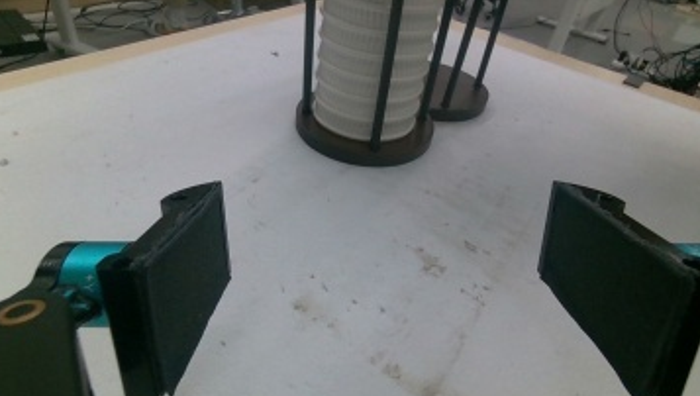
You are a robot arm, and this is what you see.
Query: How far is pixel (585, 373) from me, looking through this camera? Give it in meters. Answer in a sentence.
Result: In this image, the depth of pixel (585, 373) is roughly 0.193 meters.
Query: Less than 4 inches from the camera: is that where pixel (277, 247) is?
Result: No.
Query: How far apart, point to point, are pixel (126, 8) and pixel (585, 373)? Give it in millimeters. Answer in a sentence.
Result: Measured in 3D, the distance from pixel (126, 8) to pixel (585, 373) is 2660 millimeters.
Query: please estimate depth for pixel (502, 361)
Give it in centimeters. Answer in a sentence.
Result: Looking through the camera, pixel (502, 361) is about 19.2 centimeters away.
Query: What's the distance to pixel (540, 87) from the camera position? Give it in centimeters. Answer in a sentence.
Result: The depth of pixel (540, 87) is 46.1 centimeters.
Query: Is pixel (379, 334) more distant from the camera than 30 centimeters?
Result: No.
